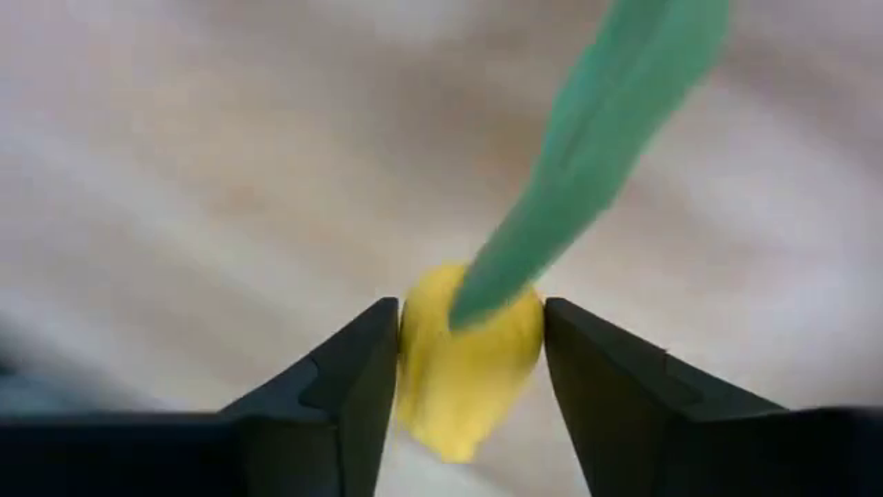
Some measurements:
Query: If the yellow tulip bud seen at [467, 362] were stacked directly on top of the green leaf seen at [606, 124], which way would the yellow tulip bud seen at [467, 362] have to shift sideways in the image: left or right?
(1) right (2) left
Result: (1)
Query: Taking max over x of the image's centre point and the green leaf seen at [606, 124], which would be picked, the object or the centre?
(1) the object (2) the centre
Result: (1)
